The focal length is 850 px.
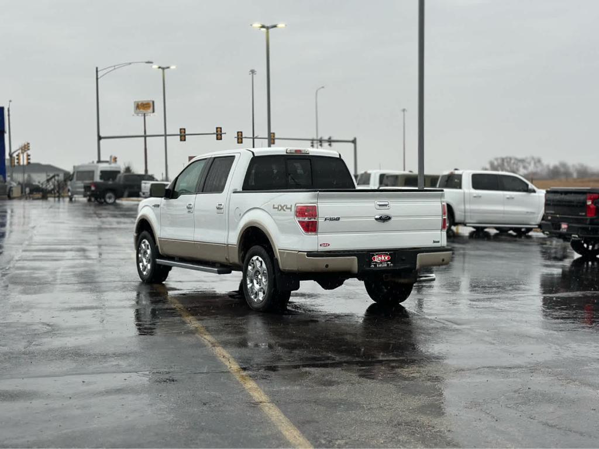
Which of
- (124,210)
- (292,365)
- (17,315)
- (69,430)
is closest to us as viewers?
(69,430)

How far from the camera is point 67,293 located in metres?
12.3

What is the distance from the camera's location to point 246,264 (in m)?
10.8

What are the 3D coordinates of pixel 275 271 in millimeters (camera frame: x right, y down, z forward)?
(-295, 572, 10305)

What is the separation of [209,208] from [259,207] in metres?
1.52

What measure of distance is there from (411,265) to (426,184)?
79.3 feet

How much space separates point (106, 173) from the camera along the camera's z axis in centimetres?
5934

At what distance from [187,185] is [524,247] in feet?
40.0

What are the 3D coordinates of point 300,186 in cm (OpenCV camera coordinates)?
(2, -53, 1178)

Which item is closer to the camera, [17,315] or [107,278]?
[17,315]

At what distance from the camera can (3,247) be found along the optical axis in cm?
2131

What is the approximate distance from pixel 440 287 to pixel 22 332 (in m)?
6.73

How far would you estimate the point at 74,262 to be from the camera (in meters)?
17.2

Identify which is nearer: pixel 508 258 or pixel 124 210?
pixel 508 258

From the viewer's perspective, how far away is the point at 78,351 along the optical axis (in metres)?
8.05

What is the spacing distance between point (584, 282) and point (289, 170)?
5.85 m

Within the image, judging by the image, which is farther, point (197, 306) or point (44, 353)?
point (197, 306)

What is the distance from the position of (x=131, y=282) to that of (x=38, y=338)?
507cm

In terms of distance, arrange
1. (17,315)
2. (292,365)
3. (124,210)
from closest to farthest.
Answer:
1. (292,365)
2. (17,315)
3. (124,210)

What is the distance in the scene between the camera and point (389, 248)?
33.8 feet

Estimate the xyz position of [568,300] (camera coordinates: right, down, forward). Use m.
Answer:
(3.81, 1.07, 12.01)

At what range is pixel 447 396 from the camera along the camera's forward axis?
6406 millimetres

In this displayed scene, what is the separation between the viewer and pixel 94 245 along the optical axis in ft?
71.7
